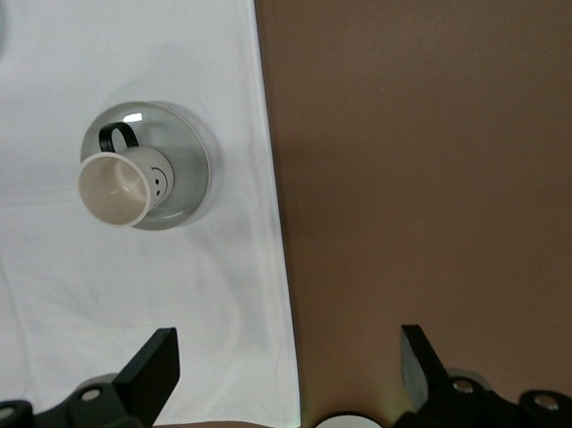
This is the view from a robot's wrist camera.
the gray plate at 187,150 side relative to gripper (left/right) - left
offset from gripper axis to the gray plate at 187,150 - left: 16.3 cm / up: 8.0 cm
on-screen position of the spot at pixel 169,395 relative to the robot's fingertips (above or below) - below
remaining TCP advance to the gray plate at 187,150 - 37.8 cm
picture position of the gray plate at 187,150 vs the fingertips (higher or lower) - higher
